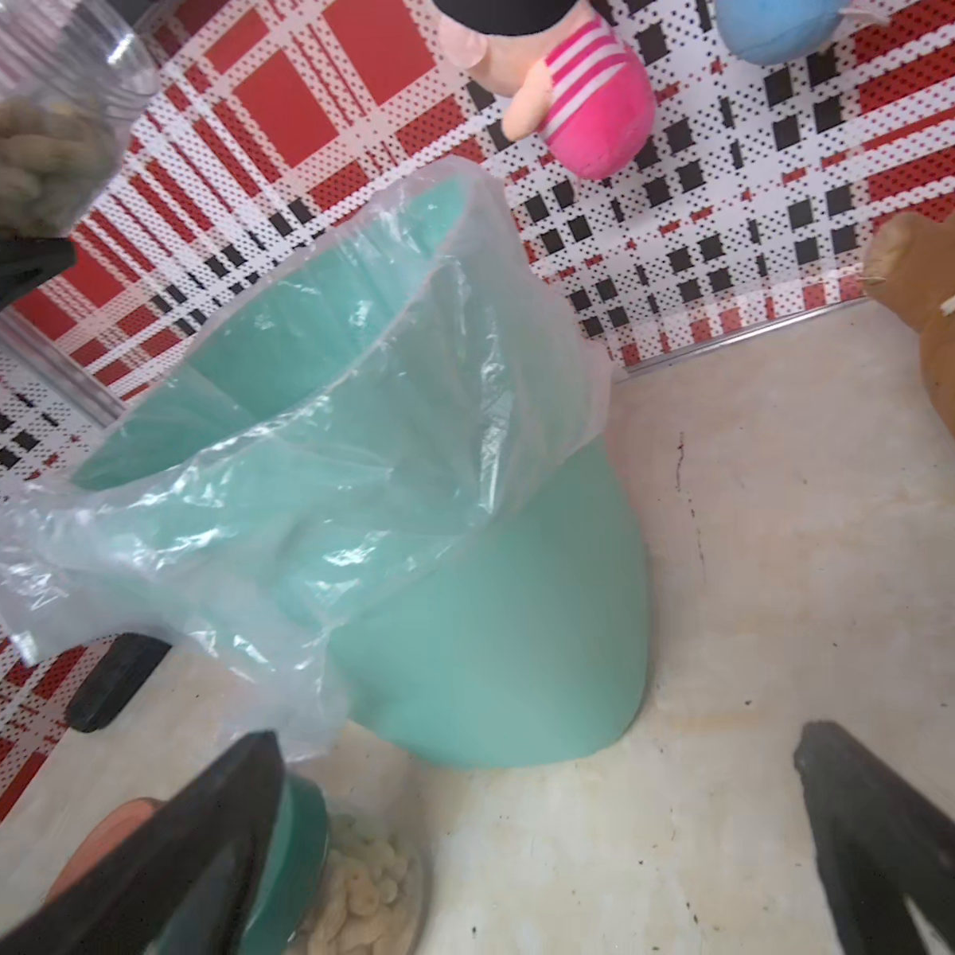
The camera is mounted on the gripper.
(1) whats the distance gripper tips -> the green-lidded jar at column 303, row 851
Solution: approx 21.9 centimetres
